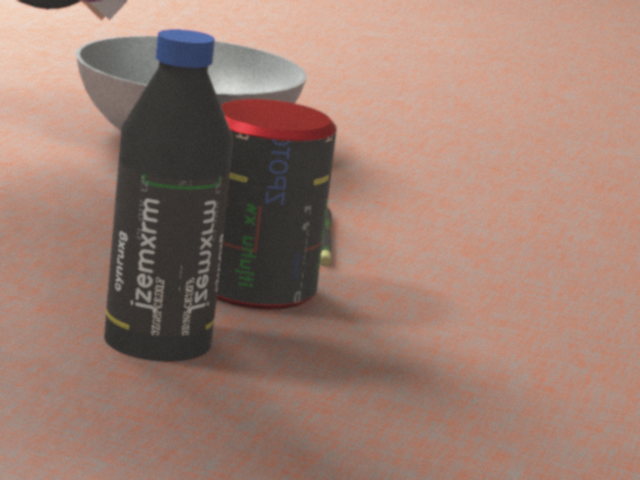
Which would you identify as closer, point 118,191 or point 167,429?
point 167,429

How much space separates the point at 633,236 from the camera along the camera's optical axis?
1.257m

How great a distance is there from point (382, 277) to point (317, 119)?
131mm

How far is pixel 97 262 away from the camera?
1.080m

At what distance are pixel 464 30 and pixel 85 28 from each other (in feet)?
1.401

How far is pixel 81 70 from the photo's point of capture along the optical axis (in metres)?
1.306

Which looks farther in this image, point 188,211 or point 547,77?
point 547,77

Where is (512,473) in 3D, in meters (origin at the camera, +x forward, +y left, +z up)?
(0.867, -0.095, -0.115)

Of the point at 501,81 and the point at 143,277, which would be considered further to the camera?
the point at 501,81

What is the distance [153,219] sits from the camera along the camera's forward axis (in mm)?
922

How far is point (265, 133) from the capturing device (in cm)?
100.0

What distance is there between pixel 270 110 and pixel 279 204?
62 mm

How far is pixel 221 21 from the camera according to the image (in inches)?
70.08

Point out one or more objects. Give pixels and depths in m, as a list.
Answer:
- bottle (170,208): 0.919 m
- can (275,203): 1.012 m

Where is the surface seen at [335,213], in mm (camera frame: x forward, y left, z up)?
(1228, -11, 18)

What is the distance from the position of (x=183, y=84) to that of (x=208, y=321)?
13.3 cm

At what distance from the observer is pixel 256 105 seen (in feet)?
3.435

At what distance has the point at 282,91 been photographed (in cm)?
129.1
